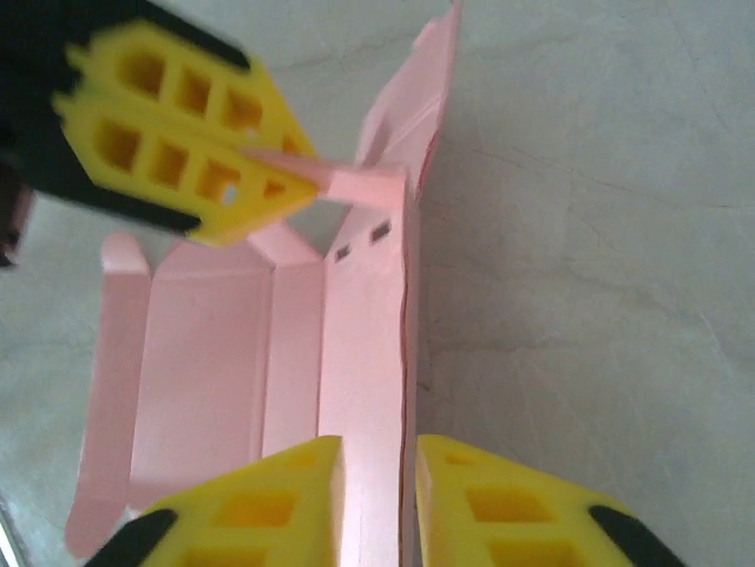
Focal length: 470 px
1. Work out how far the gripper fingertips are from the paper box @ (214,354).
8.1 inches
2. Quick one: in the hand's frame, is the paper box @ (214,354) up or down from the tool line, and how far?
down by 3.4 inches
